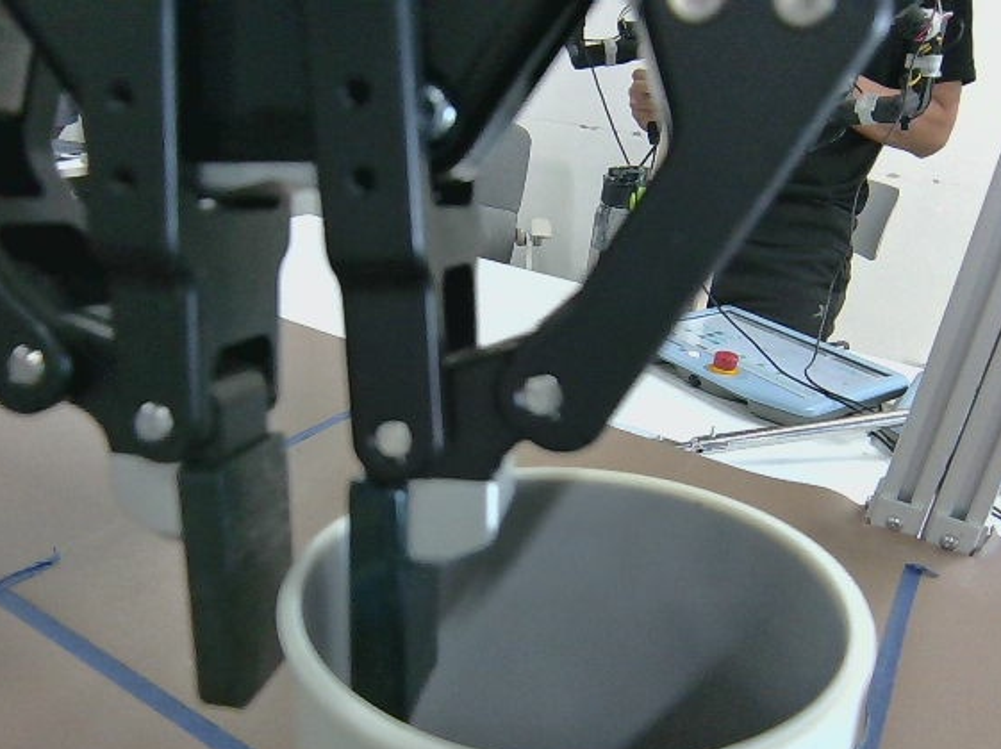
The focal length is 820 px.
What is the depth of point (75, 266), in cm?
12.0
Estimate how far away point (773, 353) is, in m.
1.05
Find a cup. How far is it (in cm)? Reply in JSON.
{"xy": [646, 687], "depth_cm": 15.7}
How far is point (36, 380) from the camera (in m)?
0.11
